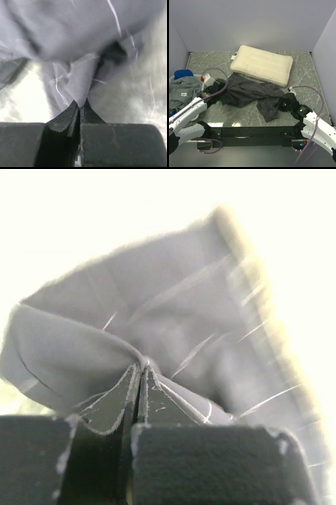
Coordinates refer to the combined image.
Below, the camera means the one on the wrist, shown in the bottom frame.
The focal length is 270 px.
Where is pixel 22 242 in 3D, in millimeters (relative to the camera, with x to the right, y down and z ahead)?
(-123, -81, 226)

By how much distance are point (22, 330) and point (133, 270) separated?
109 millimetres

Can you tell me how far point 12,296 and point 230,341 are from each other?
21.3 centimetres

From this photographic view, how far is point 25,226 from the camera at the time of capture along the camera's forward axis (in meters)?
0.226

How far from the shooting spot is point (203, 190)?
1.035 feet

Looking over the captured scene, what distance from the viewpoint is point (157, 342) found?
247mm

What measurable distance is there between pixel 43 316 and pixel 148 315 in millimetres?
89

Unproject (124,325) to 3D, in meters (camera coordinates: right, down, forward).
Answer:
(-0.038, -0.010, 0.238)

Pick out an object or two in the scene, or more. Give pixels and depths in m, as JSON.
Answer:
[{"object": "cloth", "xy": [81, 354], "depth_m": 0.200}]

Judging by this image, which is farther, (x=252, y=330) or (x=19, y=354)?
(x=252, y=330)

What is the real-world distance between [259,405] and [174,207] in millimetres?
233

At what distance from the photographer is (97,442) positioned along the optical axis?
0.141 feet

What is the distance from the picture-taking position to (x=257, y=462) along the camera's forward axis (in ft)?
0.102

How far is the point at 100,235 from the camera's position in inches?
10.15

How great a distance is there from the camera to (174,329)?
0.854ft

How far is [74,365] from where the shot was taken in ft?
0.655

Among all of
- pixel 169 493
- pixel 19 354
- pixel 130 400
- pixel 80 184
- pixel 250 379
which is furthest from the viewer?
pixel 250 379

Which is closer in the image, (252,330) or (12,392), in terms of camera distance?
(12,392)
